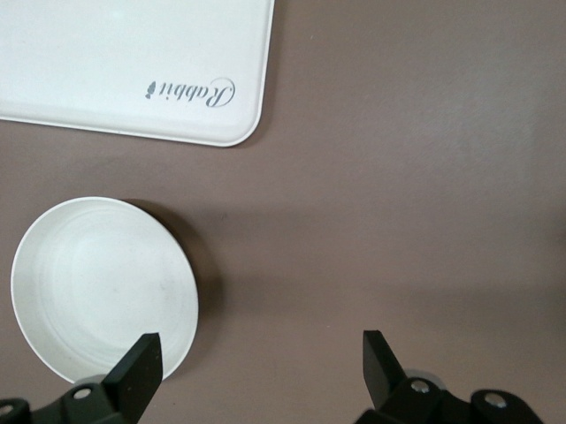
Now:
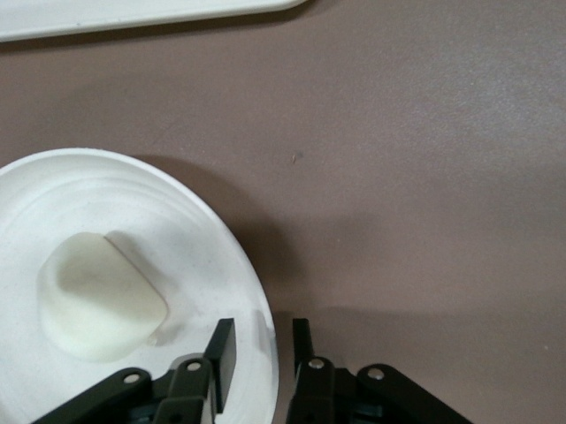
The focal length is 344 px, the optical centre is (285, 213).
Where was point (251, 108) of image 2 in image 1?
[205, 187]
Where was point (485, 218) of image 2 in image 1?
[306, 259]
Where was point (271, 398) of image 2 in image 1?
[195, 330]
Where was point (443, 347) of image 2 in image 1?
[281, 317]
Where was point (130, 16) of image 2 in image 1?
[150, 131]
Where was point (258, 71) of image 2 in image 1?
[211, 170]
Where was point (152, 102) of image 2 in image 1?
[155, 174]
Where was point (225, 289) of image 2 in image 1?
[180, 274]
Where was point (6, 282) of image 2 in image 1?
[62, 254]
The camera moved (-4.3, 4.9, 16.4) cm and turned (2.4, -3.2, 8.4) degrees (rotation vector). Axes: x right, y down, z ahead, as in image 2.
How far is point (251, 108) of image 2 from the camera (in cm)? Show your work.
Match in image 1: (205, 187)
Lens distortion: small
With the camera's turn undone = (205, 187) rotated by (-2.4, 3.2, -8.4) degrees = (223, 212)
Disparity in y = 212 − 108 = 104 px
Pixels from centre = 212 − 213 = -1 px
Depth = (focal length × move down − pixels from centre × move ahead) / disparity = (344 × 4.9 − (-1) × 16.4) / 104 = (1685.6 − (-16.4)) / 104 = 1702 / 104 = 16.4 cm
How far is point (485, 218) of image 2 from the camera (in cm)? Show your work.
Match in image 1: (306, 259)
Lens distortion: small
With the camera's turn undone = (306, 259) rotated by (-2.4, 3.2, -8.4) degrees = (333, 269)
Disparity in x = 333 − 485 = -152 px
Pixels from centre = 333 − 285 = 48 px
Depth = (focal length × move right − pixels from centre × move ahead) / disparity = (344 × (-4.3) − 48 × 16.4) / (-152) = (-1479.2 − 787.2) / (-152) = -2266.4 / (-152) = 14.9 cm
